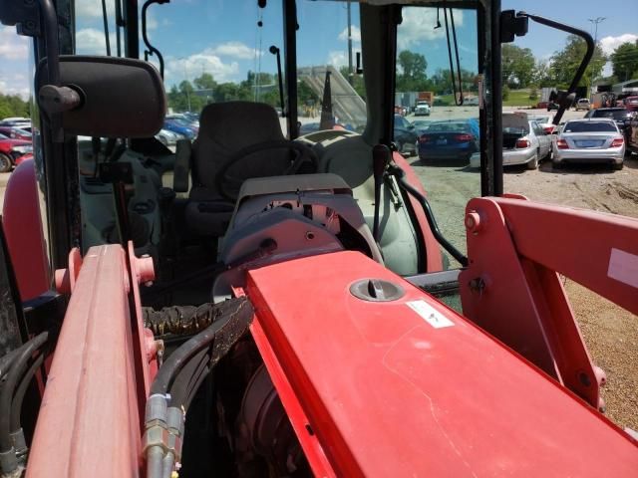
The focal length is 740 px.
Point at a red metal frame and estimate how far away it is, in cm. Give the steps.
Pixel: (535, 284)
Endpoints: (507, 198), (601, 405)
Size in the image = √((601 − 507)² + (405 − 198)²) = 227 px
Physical size ≈ 57.5 cm
Distance from the camera = focal length × physical size ÷ size in the image = 740 × 57.5 ÷ 227 = 187.4 cm
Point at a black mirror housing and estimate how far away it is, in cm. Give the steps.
Pixel: (108, 96)
Endpoints: (36, 83), (165, 108)
Size in the image = √((165 − 36)² + (108 − 83)²) = 131 px
Physical size ≈ 27.8 cm
Distance from the camera = focal length × physical size ÷ size in the image = 740 × 27.8 ÷ 131 = 157.0 cm
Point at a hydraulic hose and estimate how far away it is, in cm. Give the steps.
Pixel: (205, 339)
Endpoints: (151, 389), (250, 304)
Size in the image = √((250 − 151)² + (389 − 304)²) = 130 px
Physical size ≈ 29.7 cm
Distance from the camera = focal length × physical size ÷ size in the image = 740 × 29.7 ÷ 130 = 169.1 cm
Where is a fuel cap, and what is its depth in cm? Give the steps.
Pixel: (376, 290)
Endpoints: (350, 288), (404, 292)
Size in the image = √((404 − 350)² + (292 − 288)²) = 54 px
Physical size ≈ 12.8 cm
Distance from the camera = focal length × physical size ÷ size in the image = 740 × 12.8 ÷ 54 = 175.4 cm
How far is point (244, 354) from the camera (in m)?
1.95
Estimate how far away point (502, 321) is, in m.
1.98
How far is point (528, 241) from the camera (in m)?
1.89
